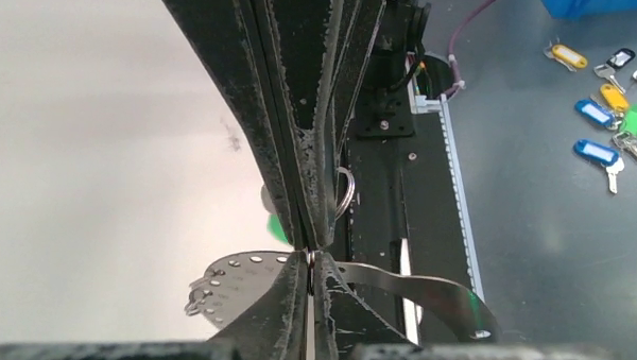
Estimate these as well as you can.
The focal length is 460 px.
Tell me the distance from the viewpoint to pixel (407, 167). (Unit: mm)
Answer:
About 534 mm.
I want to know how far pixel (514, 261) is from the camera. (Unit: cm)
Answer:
About 46.6 cm.
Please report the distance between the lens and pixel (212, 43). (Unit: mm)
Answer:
About 92 mm.
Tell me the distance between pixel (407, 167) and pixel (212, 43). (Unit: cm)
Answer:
About 45.9 cm.
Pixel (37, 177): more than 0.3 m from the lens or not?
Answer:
Yes.
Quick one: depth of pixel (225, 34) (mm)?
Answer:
About 91 mm.
